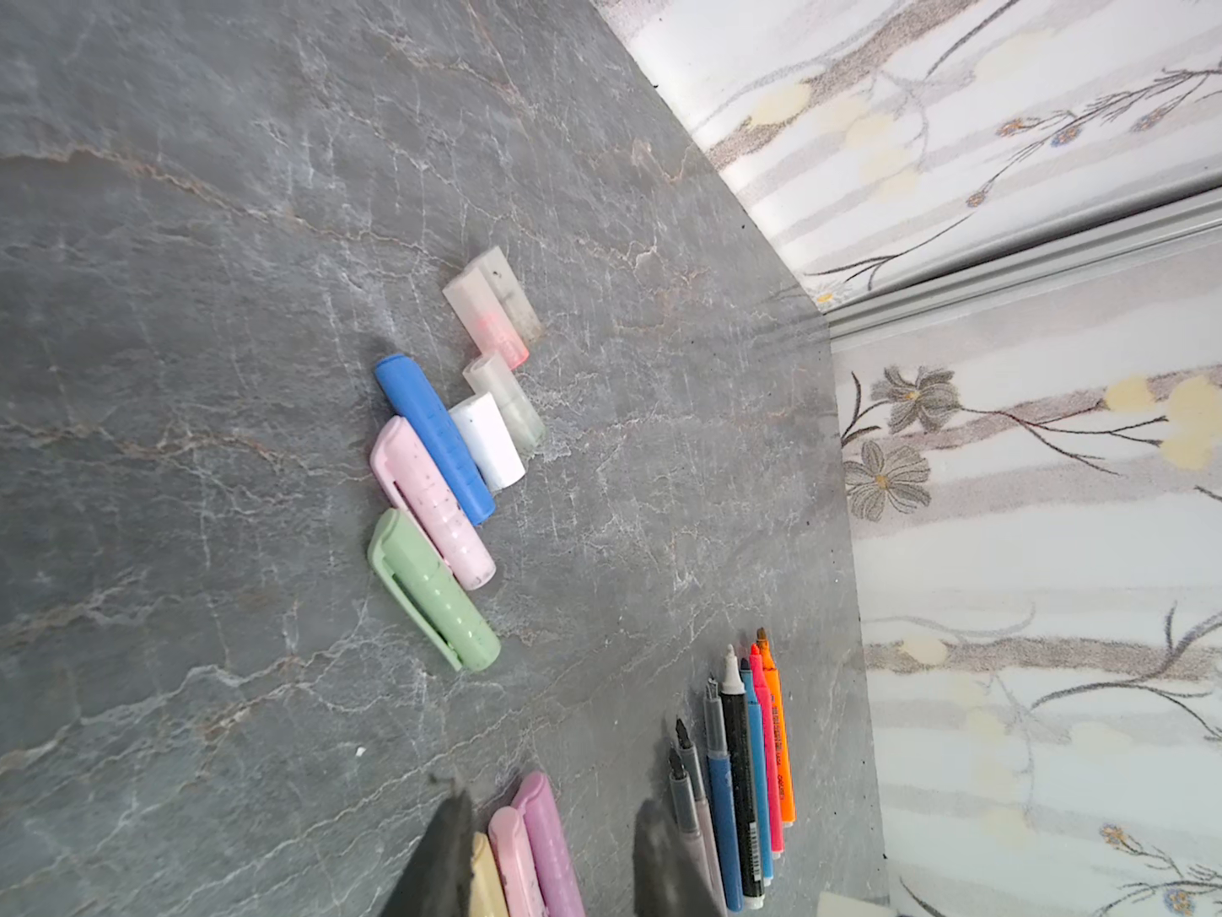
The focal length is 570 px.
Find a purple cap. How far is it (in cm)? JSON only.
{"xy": [534, 799], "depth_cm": 19.6}
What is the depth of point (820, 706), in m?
0.50
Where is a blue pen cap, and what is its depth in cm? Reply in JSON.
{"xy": [399, 374], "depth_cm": 17.2}
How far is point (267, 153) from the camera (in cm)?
15.6
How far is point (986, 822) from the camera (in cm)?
64.8
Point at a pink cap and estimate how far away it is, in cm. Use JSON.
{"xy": [405, 469], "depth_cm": 17.0}
